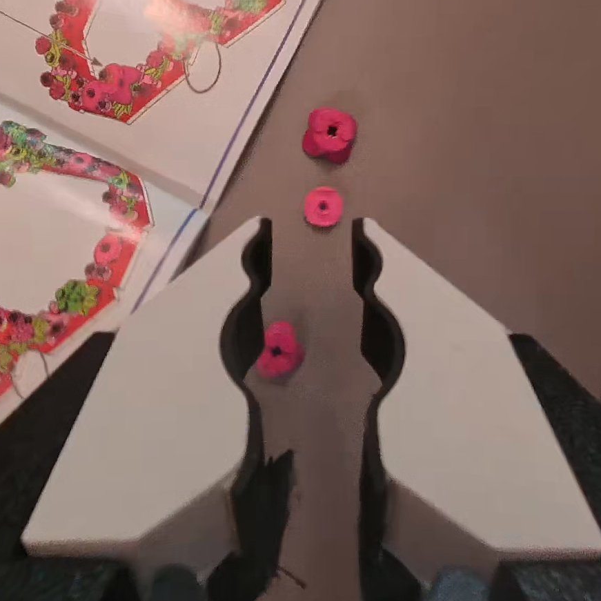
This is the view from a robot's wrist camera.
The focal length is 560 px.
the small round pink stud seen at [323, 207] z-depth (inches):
8.9
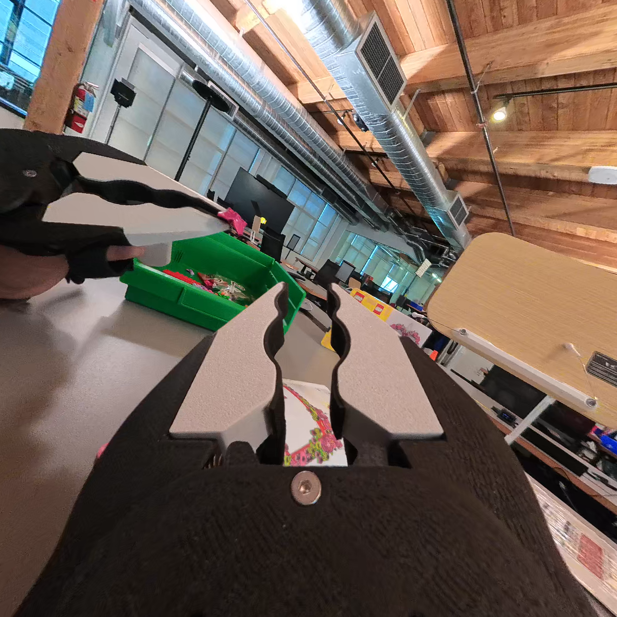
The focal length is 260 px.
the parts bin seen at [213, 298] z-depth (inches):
12.4
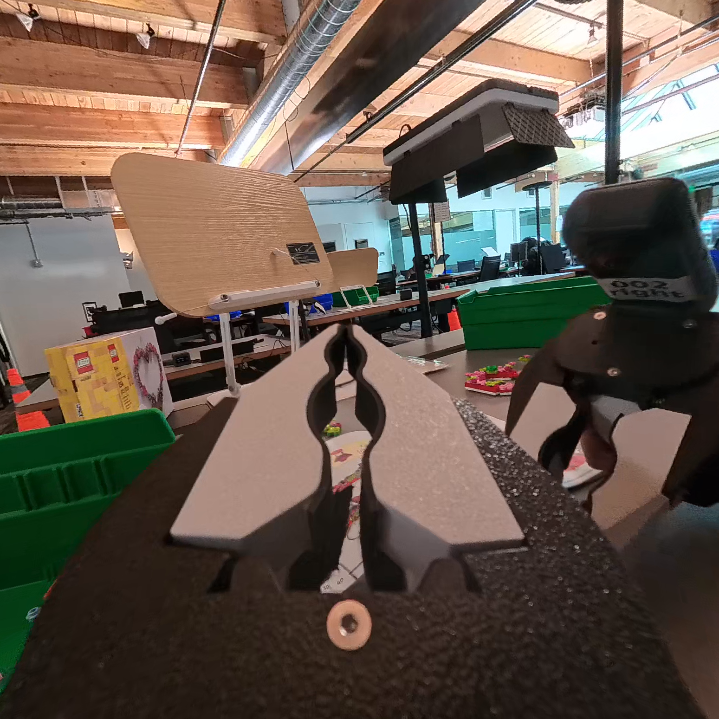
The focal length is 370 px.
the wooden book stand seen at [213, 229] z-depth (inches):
21.9
